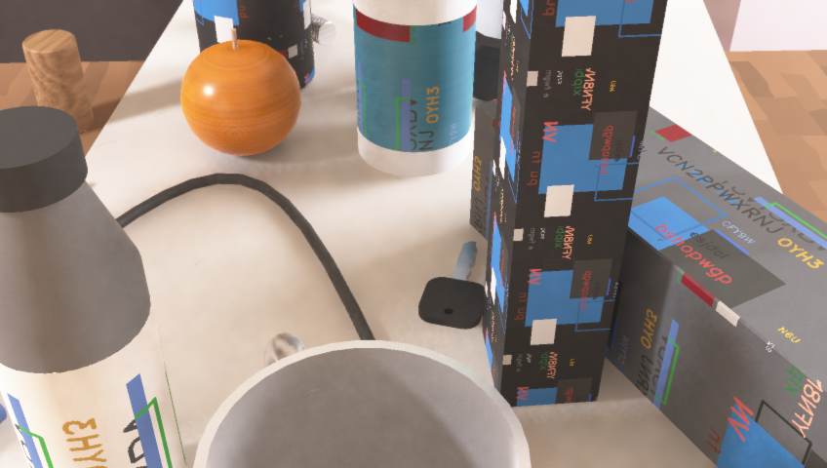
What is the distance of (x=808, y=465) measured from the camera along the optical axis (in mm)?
303

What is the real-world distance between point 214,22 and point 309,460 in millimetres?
308

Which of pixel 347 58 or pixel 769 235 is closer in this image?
pixel 769 235

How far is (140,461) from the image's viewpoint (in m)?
0.29

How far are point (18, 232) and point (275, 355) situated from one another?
0.08 meters

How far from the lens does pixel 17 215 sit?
0.24 meters

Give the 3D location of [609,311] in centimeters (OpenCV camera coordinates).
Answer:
(7.0, 2.8, 34.2)

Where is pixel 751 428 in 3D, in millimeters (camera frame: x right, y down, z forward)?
(114, 66, 322)

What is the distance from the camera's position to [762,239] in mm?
345

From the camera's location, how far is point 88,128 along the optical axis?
0.53 meters

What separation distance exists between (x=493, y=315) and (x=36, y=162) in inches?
7.48

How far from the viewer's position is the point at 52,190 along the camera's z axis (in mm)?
237

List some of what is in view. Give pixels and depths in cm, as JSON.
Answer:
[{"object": "cylinder", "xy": [59, 74], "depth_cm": 50.5}]

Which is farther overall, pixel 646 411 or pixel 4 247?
pixel 646 411

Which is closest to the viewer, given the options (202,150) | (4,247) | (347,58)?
(4,247)

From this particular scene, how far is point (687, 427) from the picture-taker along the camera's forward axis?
0.35 m

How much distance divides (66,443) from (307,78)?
1.065ft

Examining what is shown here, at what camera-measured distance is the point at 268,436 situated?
0.27 meters
